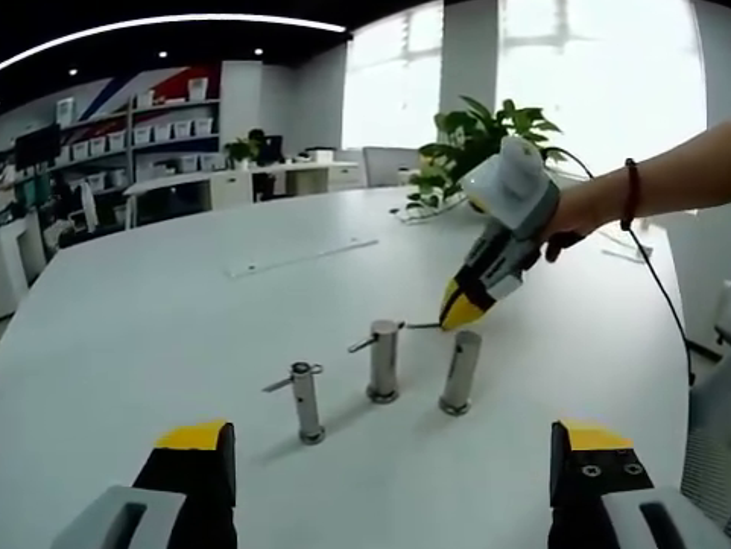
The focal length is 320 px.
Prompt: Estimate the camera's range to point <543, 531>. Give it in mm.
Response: Maybe 120 millimetres.

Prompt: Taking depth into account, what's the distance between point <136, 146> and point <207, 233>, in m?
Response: That's roughly 4.719 metres.

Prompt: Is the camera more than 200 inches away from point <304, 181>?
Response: no

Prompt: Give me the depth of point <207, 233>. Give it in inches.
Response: I'd say 27.6 inches.

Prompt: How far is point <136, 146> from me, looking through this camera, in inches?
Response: Roughly 145.5 inches from the viewpoint.

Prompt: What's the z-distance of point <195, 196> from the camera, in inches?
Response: Estimated at 144.0 inches.

